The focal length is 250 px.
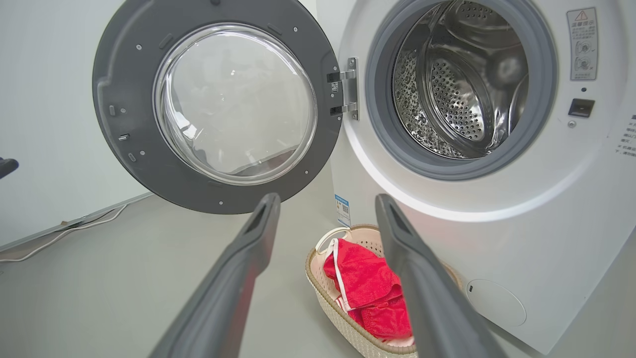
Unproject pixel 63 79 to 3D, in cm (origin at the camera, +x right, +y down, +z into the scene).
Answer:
(-76.5, -29.6, 70.4)

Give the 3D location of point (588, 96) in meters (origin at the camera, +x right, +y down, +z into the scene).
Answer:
(0.312, -0.092, 0.263)

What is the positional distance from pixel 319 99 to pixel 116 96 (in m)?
0.338

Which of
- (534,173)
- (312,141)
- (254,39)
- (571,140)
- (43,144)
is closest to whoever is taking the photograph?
(571,140)

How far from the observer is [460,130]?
72.6 centimetres

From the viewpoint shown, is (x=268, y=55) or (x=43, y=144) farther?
(x=43, y=144)

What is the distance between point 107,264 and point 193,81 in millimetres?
744

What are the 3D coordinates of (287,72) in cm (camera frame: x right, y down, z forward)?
(-5.1, -18.4, 42.8)

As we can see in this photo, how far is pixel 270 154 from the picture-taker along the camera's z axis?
19.09 inches

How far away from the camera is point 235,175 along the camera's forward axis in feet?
1.496

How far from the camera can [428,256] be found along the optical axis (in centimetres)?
7.1

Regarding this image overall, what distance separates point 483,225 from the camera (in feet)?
1.349

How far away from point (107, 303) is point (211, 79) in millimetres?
680

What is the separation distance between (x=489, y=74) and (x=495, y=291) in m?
0.520

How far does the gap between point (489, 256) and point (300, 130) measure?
1.370ft

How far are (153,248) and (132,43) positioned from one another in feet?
2.286

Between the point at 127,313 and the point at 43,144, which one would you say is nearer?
the point at 127,313

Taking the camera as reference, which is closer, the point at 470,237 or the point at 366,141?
the point at 470,237

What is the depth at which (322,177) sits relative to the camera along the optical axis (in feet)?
3.740

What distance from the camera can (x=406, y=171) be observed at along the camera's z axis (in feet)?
1.720

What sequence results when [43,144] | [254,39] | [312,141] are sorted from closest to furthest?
1. [254,39]
2. [312,141]
3. [43,144]

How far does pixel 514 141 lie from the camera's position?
13.40 inches

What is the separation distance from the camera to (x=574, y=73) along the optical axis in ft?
0.870
